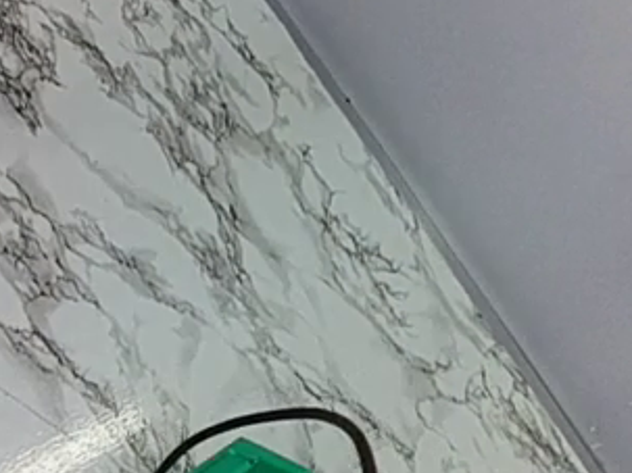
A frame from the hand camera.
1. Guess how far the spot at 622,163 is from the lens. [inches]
I'd estimate 23.0 in.
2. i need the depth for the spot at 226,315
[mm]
555 mm, roughly.
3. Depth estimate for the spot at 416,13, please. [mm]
676 mm from the camera.
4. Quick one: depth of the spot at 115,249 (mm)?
533 mm from the camera.
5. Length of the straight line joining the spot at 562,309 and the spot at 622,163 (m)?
Roughly 0.166 m in a straight line.
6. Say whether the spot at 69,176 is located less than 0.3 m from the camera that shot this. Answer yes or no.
no
